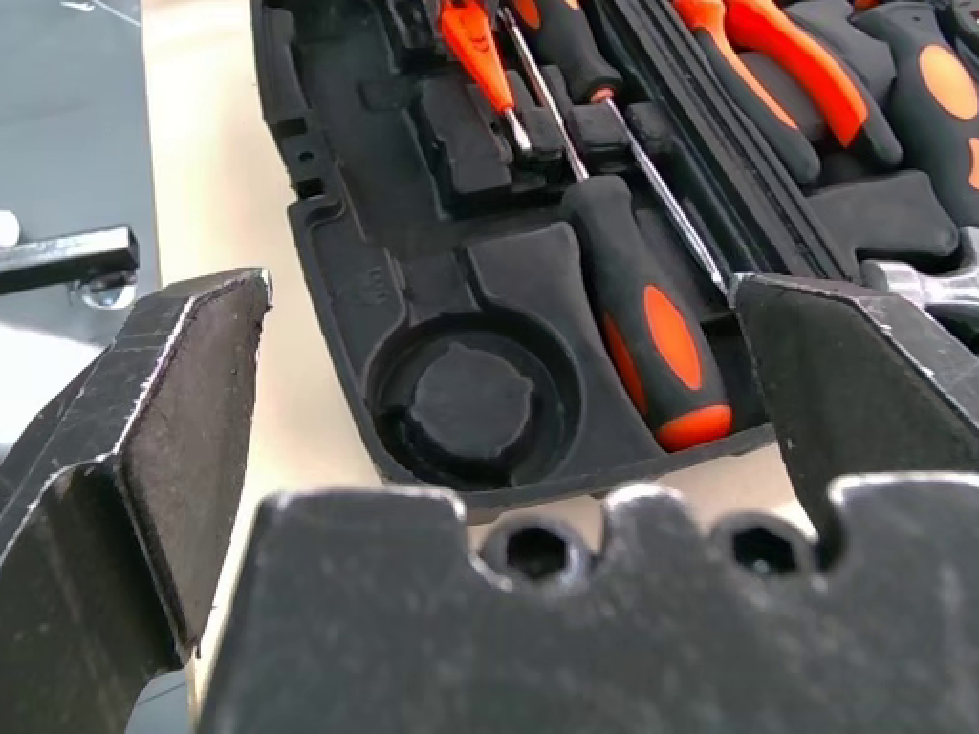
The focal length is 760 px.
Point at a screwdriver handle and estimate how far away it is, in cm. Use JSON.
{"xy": [658, 346], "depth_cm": 21.1}
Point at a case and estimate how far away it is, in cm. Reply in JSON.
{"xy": [436, 251], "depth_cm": 24.6}
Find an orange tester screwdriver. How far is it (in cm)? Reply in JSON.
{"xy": [467, 31], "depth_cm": 26.8}
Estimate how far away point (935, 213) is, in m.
0.247
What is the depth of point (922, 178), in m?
0.255
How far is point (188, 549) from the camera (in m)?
0.070
